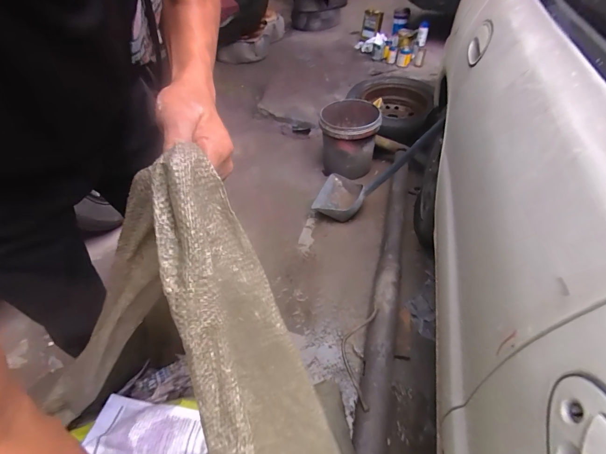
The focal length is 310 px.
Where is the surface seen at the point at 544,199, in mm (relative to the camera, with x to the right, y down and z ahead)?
(260, -30, 332)

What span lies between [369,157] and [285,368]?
145.7 cm

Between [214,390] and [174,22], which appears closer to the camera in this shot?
[214,390]

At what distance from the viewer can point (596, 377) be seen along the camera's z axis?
218 millimetres

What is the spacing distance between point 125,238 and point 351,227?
3.766 feet

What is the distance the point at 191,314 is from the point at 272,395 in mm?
124

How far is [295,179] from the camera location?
200.0 cm

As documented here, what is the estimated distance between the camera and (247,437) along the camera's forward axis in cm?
21.6

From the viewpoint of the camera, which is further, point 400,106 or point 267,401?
point 400,106

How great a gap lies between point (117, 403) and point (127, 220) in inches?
10.14

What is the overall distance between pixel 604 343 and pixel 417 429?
0.762 meters

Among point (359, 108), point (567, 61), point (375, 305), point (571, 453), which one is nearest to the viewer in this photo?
point (571, 453)

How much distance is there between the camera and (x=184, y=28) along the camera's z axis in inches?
12.99

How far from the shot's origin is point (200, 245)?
226mm

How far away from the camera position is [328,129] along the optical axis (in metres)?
1.438

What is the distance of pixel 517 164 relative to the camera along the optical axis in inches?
16.29

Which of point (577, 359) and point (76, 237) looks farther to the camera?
point (76, 237)

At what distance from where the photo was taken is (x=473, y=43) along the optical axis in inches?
30.47

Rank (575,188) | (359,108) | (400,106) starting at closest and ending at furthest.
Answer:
(575,188), (359,108), (400,106)

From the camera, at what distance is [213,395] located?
0.733ft

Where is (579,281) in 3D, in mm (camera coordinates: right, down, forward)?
(231, 46, 257)

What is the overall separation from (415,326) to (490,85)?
30.09 inches

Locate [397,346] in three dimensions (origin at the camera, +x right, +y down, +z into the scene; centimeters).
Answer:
(29.6, 37.3, 96.3)
